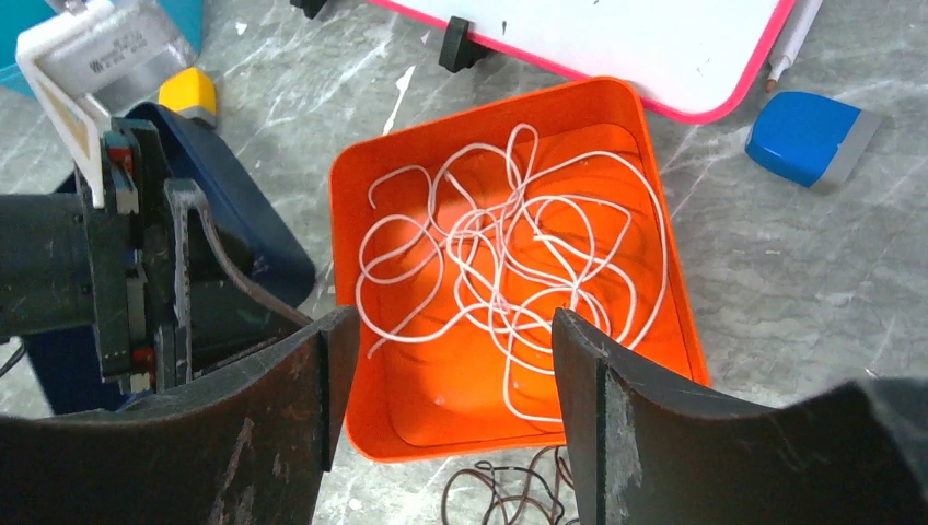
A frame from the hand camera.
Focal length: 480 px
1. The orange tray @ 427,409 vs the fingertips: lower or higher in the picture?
lower
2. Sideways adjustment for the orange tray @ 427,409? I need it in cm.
2.3 cm left
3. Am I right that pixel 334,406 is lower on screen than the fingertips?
yes
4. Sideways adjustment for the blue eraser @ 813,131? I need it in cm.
18.7 cm right
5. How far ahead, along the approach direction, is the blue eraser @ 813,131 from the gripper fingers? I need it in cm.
13.3 cm
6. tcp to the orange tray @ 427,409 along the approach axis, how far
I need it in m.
0.038 m
